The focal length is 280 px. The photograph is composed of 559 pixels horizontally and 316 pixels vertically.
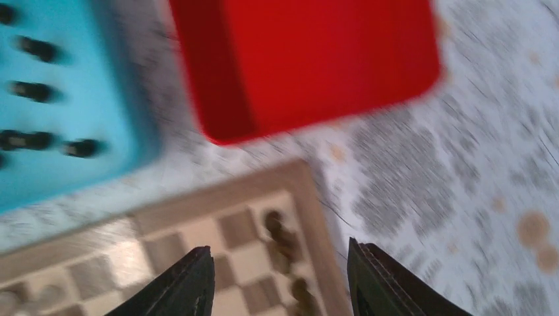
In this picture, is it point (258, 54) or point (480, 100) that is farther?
point (480, 100)

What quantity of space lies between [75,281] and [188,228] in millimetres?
95

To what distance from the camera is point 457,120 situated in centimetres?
27.5

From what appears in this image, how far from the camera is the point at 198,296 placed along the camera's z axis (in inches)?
3.22

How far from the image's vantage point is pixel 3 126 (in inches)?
8.68

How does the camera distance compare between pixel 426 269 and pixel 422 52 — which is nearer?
pixel 422 52

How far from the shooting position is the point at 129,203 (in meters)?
0.24

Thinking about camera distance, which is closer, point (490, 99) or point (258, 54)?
point (258, 54)

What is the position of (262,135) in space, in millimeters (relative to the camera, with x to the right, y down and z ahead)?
(-13, -18, 204)

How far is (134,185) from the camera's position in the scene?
24.0cm

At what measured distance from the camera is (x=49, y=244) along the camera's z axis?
21.2 centimetres

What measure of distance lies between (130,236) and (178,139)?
8.6 centimetres

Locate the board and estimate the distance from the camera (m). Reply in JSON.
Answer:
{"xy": [165, 217], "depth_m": 0.221}

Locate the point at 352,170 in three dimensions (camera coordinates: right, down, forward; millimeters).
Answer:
(67, 10, 265)

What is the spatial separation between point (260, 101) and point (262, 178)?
68mm

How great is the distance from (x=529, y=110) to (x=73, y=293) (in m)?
0.45

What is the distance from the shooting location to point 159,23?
23.1 cm

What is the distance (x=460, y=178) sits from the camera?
28.1 cm
